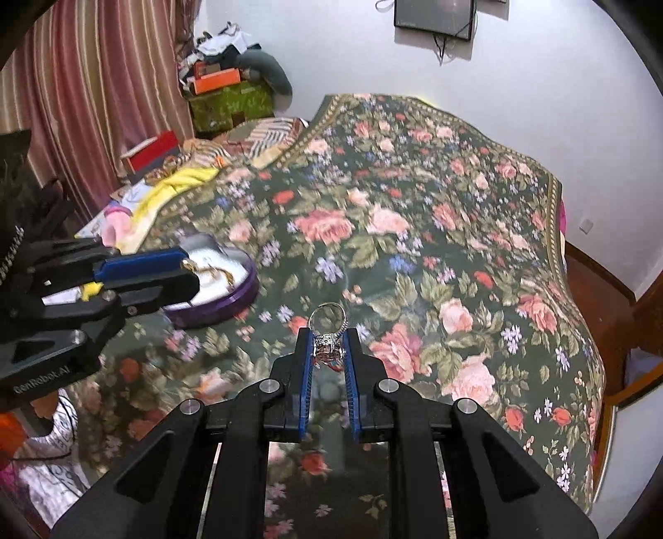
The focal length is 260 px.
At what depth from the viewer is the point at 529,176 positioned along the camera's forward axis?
498mm

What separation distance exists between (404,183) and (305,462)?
1.333ft

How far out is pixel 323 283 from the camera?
24.4 cm

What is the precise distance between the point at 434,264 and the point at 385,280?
0.179 feet

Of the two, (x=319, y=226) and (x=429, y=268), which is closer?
(x=429, y=268)

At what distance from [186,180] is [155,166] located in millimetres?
716

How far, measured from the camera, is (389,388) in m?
0.076

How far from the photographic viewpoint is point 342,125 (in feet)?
1.888

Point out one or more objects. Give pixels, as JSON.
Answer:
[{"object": "silver ring", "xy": [327, 321]}]

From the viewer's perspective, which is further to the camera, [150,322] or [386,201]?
[386,201]

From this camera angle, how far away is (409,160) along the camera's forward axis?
52.8cm

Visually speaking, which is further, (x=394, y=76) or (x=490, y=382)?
(x=394, y=76)

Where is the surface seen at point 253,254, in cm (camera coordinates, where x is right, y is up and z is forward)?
(-8.0, 2.3, 28.8)

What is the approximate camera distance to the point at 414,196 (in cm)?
37.8

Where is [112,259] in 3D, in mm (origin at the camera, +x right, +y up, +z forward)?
(-118, 8, 107)

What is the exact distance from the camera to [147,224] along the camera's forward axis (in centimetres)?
36.6

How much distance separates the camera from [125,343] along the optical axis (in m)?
0.201

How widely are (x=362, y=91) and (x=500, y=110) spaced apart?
2.664 feet
